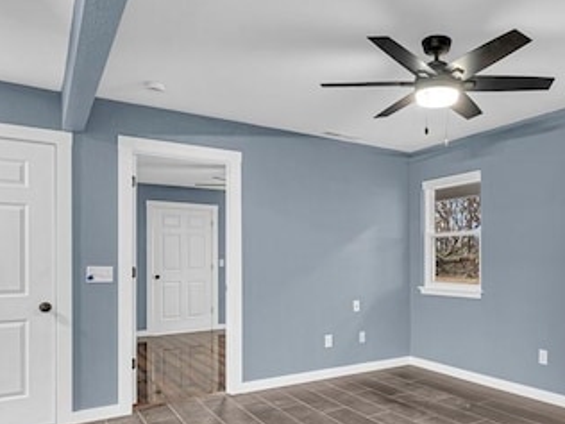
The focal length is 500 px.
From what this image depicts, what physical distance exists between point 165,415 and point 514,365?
3.00m

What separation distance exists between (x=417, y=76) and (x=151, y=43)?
1.59 m

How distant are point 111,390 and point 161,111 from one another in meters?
2.30

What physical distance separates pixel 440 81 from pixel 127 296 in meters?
3.00

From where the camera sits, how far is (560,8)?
2.40 metres

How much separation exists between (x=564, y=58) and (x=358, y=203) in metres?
2.78

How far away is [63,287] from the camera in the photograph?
13.6ft

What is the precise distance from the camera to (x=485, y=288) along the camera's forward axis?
14.9 feet

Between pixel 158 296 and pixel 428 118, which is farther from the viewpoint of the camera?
pixel 158 296

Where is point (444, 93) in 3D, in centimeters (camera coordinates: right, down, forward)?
(91, -66, 272)

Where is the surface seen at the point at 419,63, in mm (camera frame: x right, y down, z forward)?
(725, -771, 2595)

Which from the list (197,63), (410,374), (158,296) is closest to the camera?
(197,63)

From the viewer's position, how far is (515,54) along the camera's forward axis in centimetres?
292

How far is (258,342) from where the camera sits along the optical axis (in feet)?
15.6

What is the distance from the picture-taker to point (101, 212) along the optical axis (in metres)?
4.34

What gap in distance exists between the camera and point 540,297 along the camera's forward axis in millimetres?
3921

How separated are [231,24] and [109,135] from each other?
188cm

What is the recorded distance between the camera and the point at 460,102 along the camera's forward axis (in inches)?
114

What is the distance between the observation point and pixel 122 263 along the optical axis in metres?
4.34

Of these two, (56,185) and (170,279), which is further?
(170,279)

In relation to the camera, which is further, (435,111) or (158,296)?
(158,296)

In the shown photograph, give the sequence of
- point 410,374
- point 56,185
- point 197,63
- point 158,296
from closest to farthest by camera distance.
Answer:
point 197,63, point 56,185, point 410,374, point 158,296

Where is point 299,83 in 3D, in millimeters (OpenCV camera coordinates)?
(159, -905, 3731)
